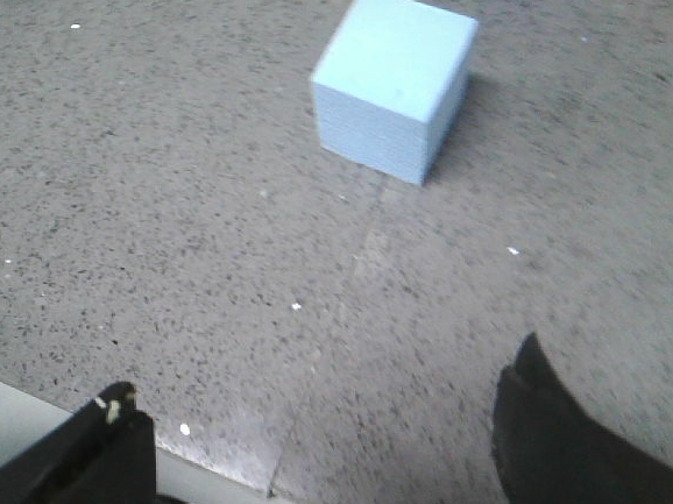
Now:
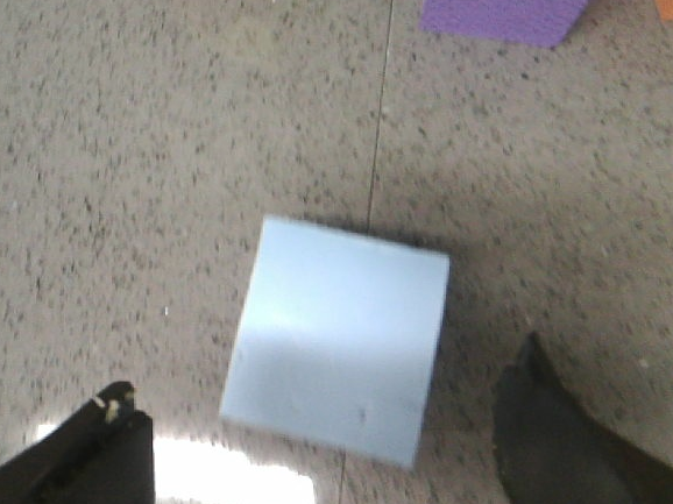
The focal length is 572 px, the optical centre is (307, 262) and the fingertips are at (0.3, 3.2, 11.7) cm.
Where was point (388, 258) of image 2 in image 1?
[435, 14]
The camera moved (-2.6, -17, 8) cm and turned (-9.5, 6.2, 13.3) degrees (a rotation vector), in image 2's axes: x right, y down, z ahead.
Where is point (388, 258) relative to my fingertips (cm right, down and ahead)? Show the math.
Match in image 1: (435, 14)
Lens distortion: small
Corrected for the turn = (435, 14) rotated by (9.5, -6.2, -13.3) degrees = (304, -122)
Disparity in y = -122 - 258 = -380 px
Pixels from centre = -122 - 262 = -384 px
Depth = (focal length · move down - pixels from centre · move ahead) / disparity = (572 · (-17) - (-384) · 8) / (-380) = (-9724 - (-3072)) / (-380) = -6652 / (-380) = 17.5 cm
Right of the camera = (x - centre x) · depth / focal length = (388 - 307) · 17.5 / 572 = 2.5 cm
Down from the camera = (y - centre y) · depth / focal length = (258 - 262) · 17.5 / 572 = -0.1 cm
Offset = (right, down, depth) - fingertips = (2.5, -0.1, 17.5) - (0.3, 3.2, 11.7) = (2.2, -3.3, 5.8) cm
Between the fingers? no
